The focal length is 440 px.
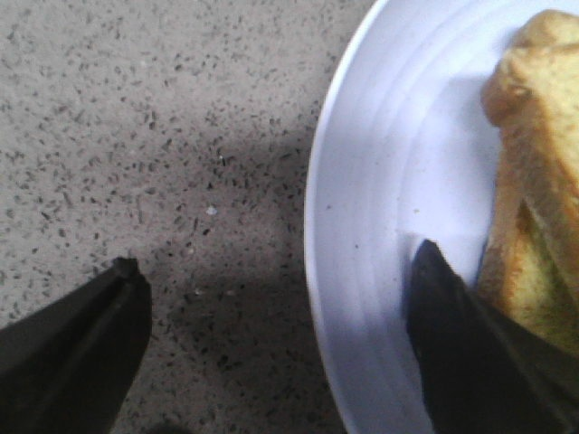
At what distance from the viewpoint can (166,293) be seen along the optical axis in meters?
0.14

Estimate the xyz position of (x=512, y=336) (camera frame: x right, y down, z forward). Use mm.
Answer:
(38, 24, 77)

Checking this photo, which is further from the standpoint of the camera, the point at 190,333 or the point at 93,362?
the point at 190,333

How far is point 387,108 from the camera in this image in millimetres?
138

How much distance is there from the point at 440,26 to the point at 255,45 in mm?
61

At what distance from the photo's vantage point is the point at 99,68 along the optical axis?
151mm

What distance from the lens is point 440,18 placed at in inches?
5.47

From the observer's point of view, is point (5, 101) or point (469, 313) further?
point (5, 101)

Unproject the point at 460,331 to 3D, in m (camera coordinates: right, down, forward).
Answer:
(0.034, 0.027, 0.090)

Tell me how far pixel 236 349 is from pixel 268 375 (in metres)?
0.01

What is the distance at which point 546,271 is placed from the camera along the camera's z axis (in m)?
0.12

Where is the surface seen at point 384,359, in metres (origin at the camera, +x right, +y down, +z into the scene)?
(0.026, 0.045, 0.124)

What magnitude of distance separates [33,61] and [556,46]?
15.9 centimetres

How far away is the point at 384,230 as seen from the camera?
13.6 centimetres

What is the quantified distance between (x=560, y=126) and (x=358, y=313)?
0.223 ft

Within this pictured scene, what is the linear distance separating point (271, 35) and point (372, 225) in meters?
0.07

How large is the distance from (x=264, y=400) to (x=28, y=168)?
104mm

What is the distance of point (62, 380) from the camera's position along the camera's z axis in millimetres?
74

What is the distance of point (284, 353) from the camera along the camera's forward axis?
13.5 cm

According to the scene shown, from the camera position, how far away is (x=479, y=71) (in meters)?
0.15

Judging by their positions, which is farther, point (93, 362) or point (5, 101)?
point (5, 101)
